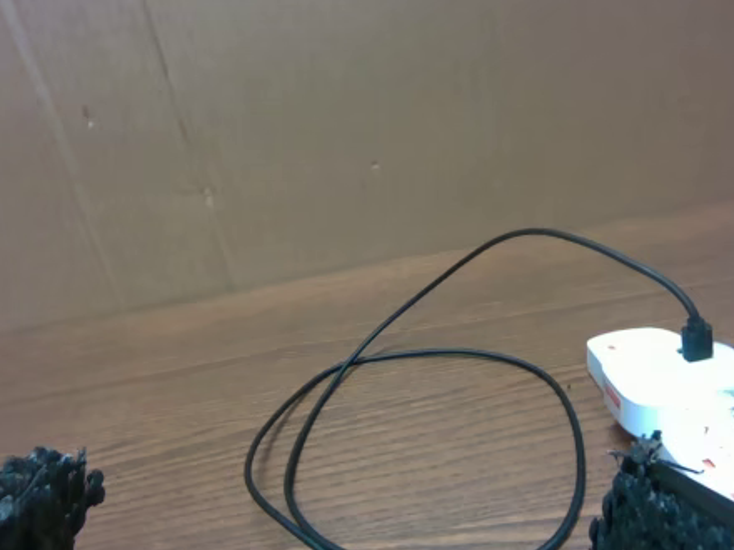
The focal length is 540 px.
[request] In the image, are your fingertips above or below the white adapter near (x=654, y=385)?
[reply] below
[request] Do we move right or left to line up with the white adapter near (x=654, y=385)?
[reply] right
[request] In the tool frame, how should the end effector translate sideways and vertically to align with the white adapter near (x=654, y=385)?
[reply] right: 16.2 centimetres / down: 10.1 centimetres
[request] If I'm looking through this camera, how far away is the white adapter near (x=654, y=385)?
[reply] approximately 29.0 centimetres
